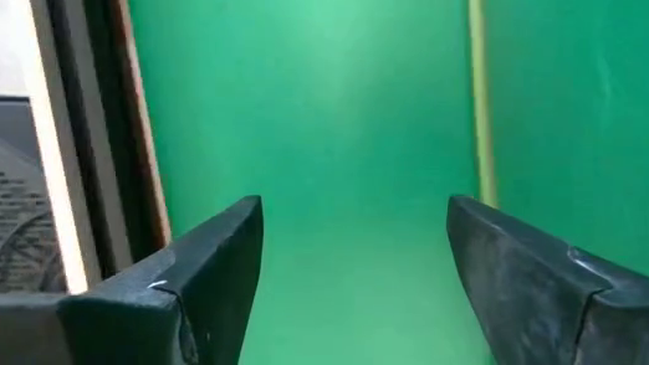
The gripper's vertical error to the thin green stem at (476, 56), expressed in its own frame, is 1.5 inches up.
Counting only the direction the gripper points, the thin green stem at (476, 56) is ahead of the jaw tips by 1.2 inches.
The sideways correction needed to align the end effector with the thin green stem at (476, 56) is 1.5 inches right.
